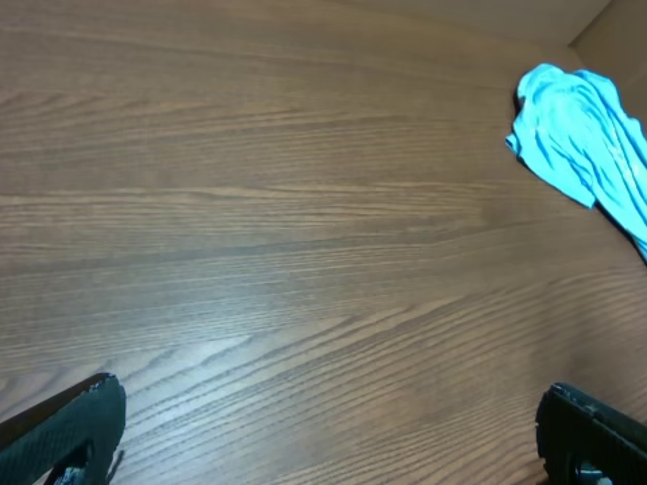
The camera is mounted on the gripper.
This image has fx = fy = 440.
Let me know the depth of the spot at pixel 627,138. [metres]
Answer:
about 0.777m
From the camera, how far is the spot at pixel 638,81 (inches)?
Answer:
about 35.1in
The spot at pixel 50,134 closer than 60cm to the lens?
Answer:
yes
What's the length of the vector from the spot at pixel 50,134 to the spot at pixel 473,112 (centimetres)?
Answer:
about 59.4cm
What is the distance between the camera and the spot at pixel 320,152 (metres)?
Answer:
about 0.541m
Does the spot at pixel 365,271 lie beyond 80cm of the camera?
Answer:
no
